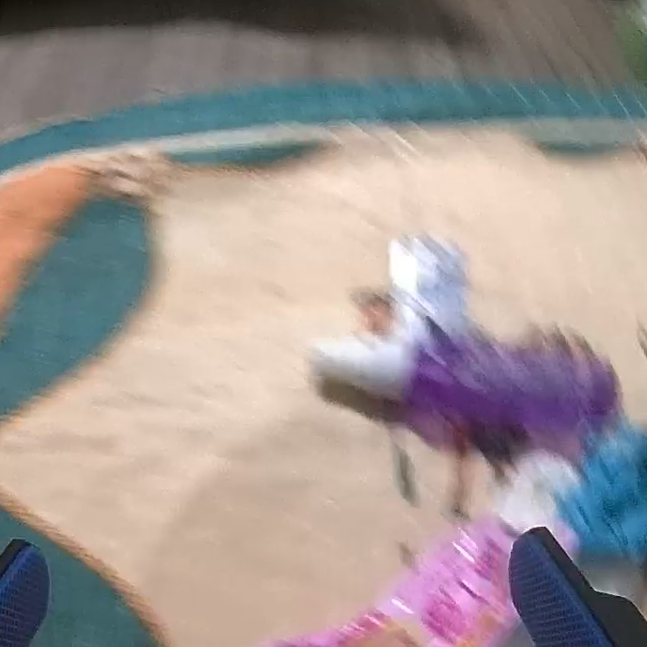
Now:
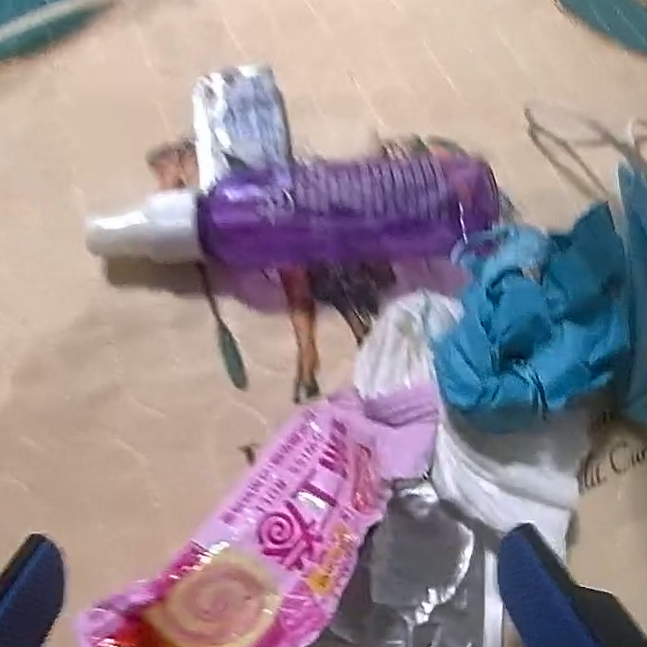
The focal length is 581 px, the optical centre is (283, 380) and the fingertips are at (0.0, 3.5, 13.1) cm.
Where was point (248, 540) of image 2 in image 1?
[419, 615]
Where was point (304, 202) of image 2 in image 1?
[485, 375]
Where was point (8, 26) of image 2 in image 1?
[239, 133]
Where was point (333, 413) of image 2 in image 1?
[488, 536]
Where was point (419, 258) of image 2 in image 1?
[549, 428]
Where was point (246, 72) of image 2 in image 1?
[441, 244]
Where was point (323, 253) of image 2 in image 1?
[486, 414]
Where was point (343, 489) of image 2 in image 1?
[493, 592]
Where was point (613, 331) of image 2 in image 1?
out of view
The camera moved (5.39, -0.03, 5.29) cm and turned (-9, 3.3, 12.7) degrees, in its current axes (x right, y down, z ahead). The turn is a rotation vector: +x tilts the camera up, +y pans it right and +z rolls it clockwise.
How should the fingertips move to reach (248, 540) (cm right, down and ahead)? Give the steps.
Same point in image 1: (419, 615)
Lens distortion: too large to triangulate
Depth ≈ 13.0 cm
Right of the camera = (x - centre x) × depth / focal length = (248 - 283) × 13.0 / 581 = -0.8 cm
Down from the camera = (y - centre y) × depth / focal length = (540 - 380) × 13.0 / 581 = 3.6 cm
Offset = (right, down, depth) - fingertips = (-0.8, 3.6, 13.0) - (0.0, 3.5, 13.1) = (-0.8, 0.1, -0.1) cm
If I closed now, would that point be between the fingertips? yes
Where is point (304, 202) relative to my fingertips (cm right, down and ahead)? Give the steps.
Same point in image 1: (485, 375)
Lens distortion: too large to triangulate
Depth ≈ 16.1 cm
Right of the camera ≈ 0.6 cm
Down from the camera ≈ -5.1 cm
Offset = (right, down, depth) - fingertips = (0.6, -5.1, 16.1) - (0.0, 3.5, 13.1) = (0.6, -8.6, 3.0) cm
If I closed now, would that point be between the fingertips? no
